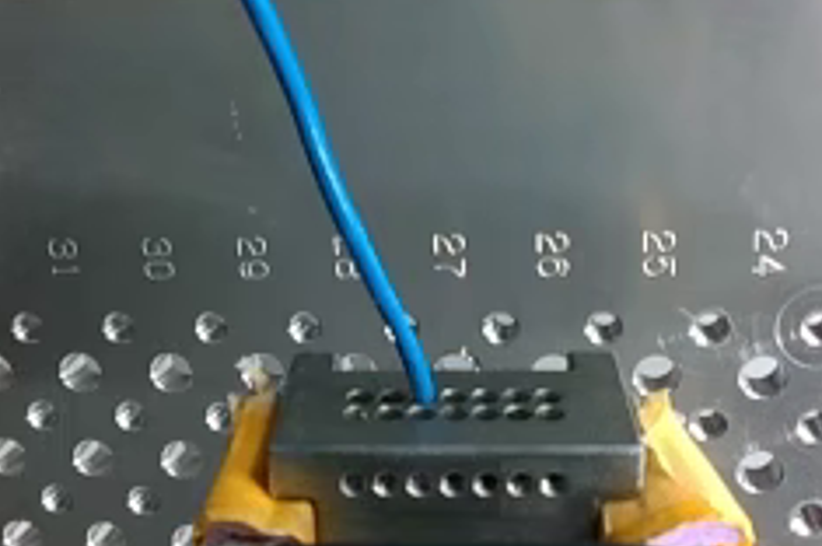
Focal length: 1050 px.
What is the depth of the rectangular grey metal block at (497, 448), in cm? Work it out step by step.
Real size ≈ 4.1 cm
Opposite edges: (267, 451), (641, 447)
Apparent size = √((641 - 267)² + (451 - 447)²) = 374 px
Distance = focal length · real size / apparent size = 1050 · 4.1 / 374 = 11.5 cm
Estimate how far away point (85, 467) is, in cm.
23.2
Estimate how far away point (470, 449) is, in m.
0.114
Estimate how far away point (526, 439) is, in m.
0.115
